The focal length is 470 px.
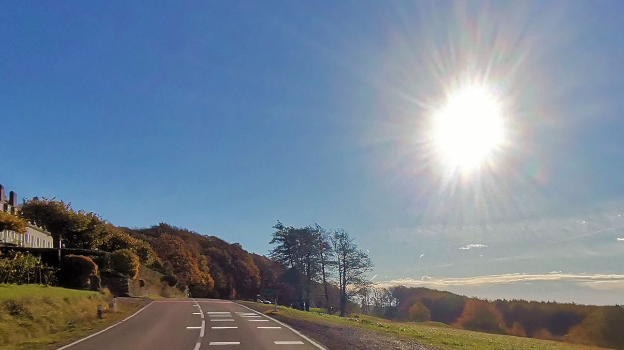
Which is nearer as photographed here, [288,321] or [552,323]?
[288,321]

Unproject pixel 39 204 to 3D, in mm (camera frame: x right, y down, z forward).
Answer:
(-28722, 3460, 53909)

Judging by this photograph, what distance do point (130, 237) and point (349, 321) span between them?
4273 centimetres

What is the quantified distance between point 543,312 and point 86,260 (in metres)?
45.9

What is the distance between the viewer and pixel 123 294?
46.6 meters

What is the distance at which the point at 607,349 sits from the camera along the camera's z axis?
1981 cm

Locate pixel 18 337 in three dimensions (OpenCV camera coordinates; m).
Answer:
(-9.79, 5.60, 16.71)

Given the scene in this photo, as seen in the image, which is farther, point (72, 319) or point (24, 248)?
point (24, 248)

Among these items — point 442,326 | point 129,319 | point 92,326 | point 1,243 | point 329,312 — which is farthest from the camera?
point 329,312

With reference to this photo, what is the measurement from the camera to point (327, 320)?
26790 millimetres

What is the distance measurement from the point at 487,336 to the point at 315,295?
1990 inches

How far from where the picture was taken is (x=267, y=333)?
58.3ft

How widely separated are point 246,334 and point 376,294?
198 feet

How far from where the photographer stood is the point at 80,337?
17.3 metres

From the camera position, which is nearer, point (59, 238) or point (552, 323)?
point (552, 323)

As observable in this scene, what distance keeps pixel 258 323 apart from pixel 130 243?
43381 mm

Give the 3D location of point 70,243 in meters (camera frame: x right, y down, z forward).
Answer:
(-27.49, 8.26, 57.51)

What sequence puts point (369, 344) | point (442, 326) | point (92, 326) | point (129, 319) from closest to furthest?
point (369, 344) → point (92, 326) → point (129, 319) → point (442, 326)

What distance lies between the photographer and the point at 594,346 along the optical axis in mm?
23491

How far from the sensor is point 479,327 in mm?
54011

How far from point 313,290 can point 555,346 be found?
56.1 m

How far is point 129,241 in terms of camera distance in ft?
199

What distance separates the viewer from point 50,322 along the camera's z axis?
2010 centimetres
